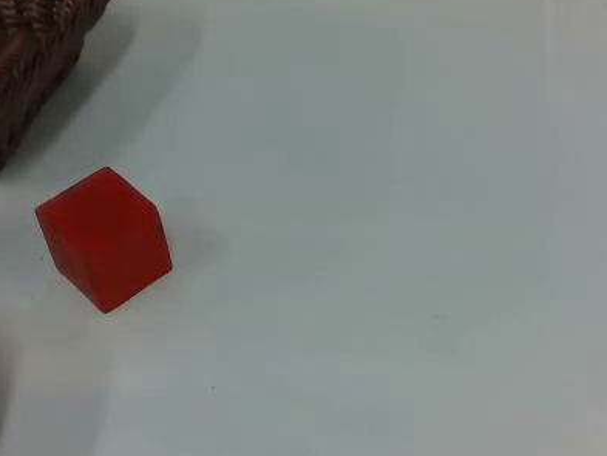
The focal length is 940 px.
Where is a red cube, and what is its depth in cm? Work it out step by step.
Pixel: (102, 228)
Opposite edges: (75, 185), (138, 290)
Apparent size = sqrt((138 - 75)^2 + (290 - 185)^2) = 122 px
Real size ≈ 6.5 cm
Depth = focal length * real size / apparent size = 940 * 6.5 / 122 = 50.1 cm
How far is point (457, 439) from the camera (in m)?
0.441
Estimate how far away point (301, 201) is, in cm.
55.5
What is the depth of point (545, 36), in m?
0.639
